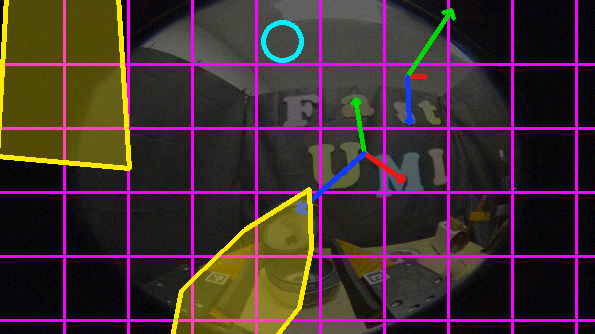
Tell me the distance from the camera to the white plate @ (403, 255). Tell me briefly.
That's 474mm.

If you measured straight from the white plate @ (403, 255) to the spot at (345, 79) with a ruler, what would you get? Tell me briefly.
My estimate is 3294mm.

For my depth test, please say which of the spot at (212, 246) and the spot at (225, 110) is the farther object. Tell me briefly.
The spot at (225, 110) is the more distant one.

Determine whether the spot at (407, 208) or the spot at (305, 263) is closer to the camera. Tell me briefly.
That's the spot at (305, 263).

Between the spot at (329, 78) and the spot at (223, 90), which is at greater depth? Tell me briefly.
Probably the spot at (329, 78).

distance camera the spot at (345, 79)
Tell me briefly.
I'd say 2451mm.

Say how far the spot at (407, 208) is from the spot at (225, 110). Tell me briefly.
Estimated: 1590mm.

